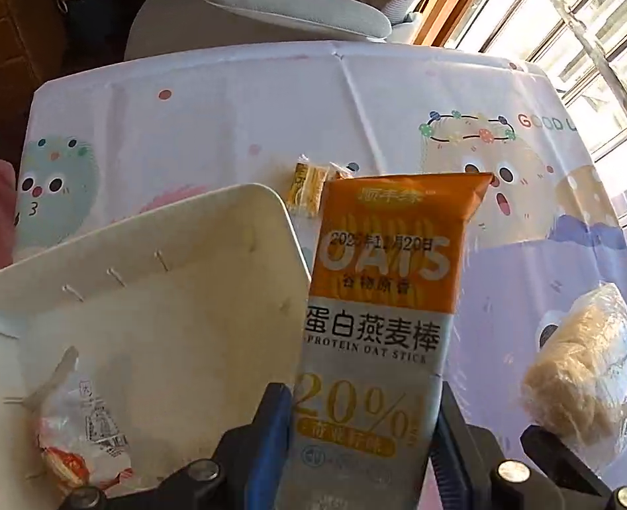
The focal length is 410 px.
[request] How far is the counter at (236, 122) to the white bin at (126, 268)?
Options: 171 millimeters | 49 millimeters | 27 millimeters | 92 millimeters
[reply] 171 millimeters
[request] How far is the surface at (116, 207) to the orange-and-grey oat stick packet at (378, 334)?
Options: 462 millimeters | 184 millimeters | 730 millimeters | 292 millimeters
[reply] 292 millimeters
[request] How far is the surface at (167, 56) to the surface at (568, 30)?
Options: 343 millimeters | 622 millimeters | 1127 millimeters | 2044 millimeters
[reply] 622 millimeters
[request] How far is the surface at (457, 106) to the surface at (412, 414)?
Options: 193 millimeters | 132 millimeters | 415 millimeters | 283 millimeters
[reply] 415 millimeters
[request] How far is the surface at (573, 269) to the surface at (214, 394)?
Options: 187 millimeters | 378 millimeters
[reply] 378 millimeters
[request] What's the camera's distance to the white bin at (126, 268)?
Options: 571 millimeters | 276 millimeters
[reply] 276 millimeters
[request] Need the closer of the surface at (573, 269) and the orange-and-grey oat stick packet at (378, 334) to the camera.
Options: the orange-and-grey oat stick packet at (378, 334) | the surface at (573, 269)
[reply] the orange-and-grey oat stick packet at (378, 334)
